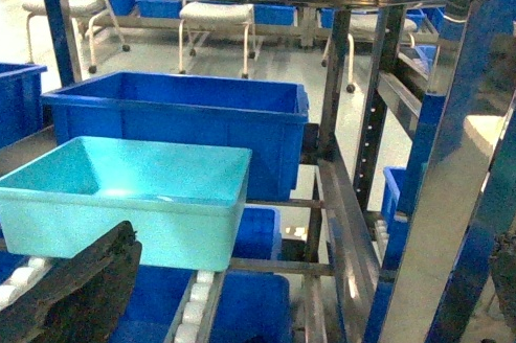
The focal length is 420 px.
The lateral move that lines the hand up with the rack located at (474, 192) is 11.2 cm right.
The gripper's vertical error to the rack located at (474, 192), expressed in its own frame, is 8.9 cm down.
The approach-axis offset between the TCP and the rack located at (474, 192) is 13.4 cm.
